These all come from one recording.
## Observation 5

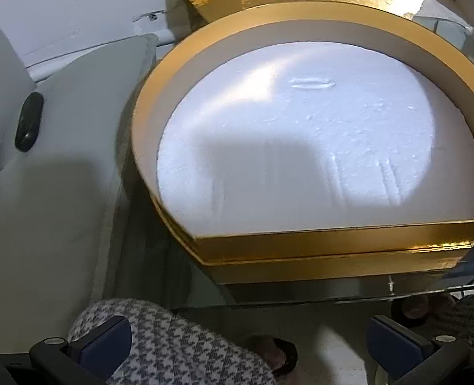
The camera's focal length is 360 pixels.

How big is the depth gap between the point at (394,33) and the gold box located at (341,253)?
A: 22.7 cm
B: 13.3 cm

B

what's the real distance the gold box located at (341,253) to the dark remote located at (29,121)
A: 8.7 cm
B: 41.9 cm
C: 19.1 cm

B

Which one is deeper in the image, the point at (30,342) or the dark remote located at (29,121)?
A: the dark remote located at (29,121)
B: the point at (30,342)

A

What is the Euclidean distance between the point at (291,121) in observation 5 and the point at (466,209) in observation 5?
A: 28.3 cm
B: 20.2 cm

B

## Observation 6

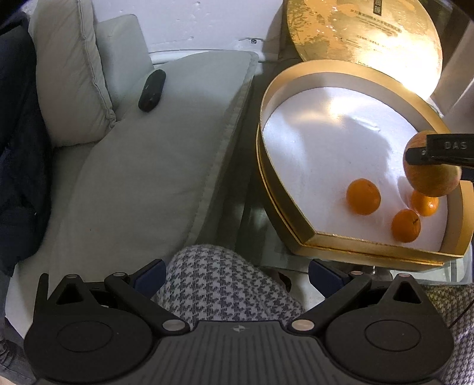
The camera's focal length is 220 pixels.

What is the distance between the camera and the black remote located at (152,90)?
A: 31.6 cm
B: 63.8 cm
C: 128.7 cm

A

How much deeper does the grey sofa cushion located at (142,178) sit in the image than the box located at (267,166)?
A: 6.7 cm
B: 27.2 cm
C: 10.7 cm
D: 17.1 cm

A

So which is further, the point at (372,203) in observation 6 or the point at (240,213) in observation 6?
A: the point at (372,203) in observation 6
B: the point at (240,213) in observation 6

B

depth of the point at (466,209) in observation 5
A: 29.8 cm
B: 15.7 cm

A

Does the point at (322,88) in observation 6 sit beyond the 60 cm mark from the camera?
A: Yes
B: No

B

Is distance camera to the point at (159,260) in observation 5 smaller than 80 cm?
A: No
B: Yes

B

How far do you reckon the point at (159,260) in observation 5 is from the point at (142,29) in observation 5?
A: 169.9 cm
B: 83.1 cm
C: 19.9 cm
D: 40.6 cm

D

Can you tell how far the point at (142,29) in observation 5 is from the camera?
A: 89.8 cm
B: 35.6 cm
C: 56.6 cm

C

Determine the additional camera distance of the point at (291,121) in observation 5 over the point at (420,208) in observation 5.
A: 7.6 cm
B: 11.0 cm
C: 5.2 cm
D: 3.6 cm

A

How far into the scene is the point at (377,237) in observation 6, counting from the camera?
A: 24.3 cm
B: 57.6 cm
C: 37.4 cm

A

